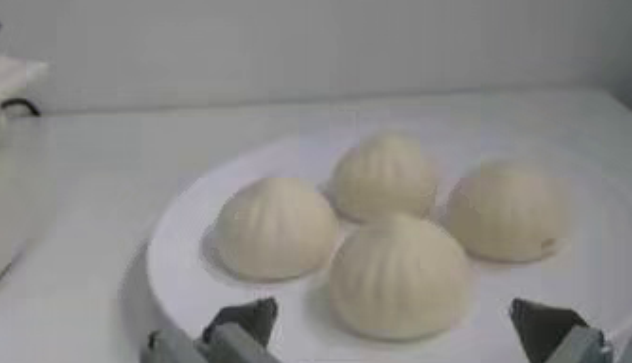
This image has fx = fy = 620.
Quick one: depth of the surface at column 598, row 178 in cm?
Answer: Looks like 43.8 cm.
Camera-to-surface at column 422, row 233 range in cm?
Answer: It's about 33.6 cm away.
how much farther is the surface at column 485, row 93 compared to the surface at column 80, row 309
Use cm.
Answer: Looks like 29.9 cm.
What's the distance from my viewpoint to the surface at column 521, row 4 in cm?
Answer: 63.8 cm from the camera.
